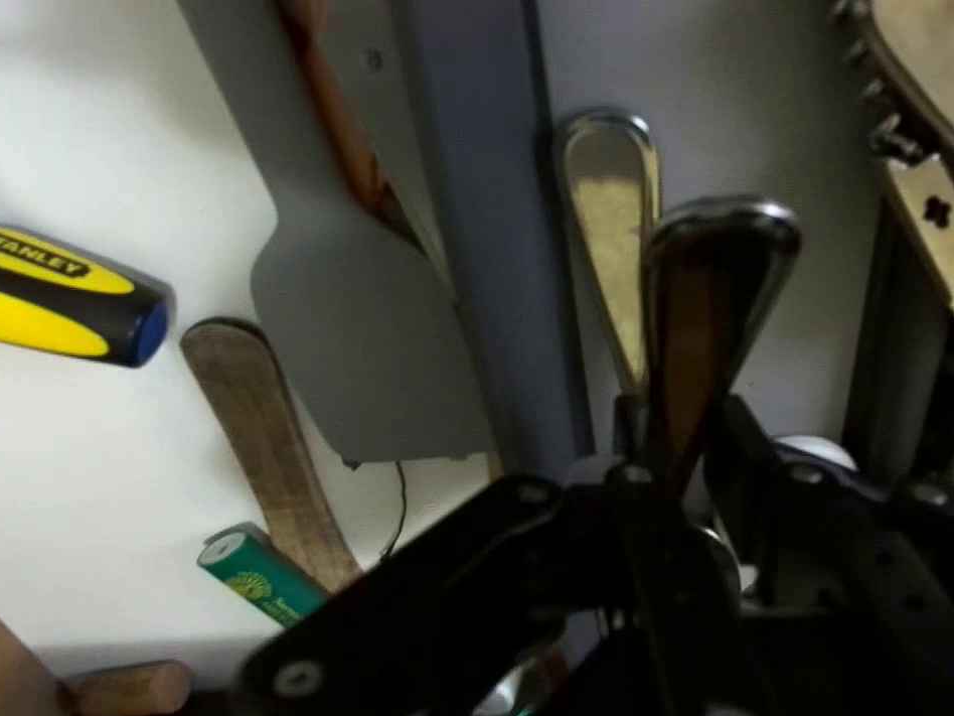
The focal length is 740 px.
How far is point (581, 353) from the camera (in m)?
0.222
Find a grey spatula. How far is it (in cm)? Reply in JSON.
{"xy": [365, 343], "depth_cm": 20.9}
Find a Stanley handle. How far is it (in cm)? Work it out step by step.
Position in the image: (34, 287)
Endpoints: (12, 344), (38, 234)
Size in pixels = √((38 - 12)² + (344 - 234)²) = 113 px
Physical size ≈ 3.1 cm
Distance = focal length × physical size / size in pixels = 740 × 3.1 / 113 = 20.3 cm
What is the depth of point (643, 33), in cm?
16.2
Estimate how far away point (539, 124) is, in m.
0.173
